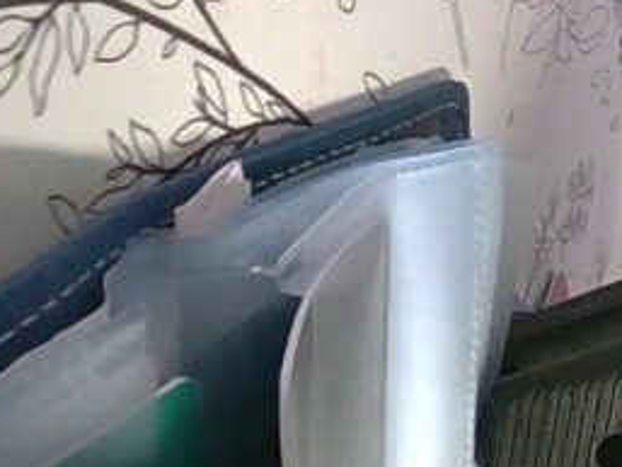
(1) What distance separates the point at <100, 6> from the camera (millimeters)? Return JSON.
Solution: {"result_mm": 86}
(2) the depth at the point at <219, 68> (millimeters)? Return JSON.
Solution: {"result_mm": 101}
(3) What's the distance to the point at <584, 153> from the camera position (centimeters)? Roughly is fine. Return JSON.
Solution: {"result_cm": 21}
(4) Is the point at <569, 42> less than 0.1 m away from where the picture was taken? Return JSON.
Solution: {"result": false}
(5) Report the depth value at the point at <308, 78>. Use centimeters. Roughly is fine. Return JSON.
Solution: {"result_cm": 12}
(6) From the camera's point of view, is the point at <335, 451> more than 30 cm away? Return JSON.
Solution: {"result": false}
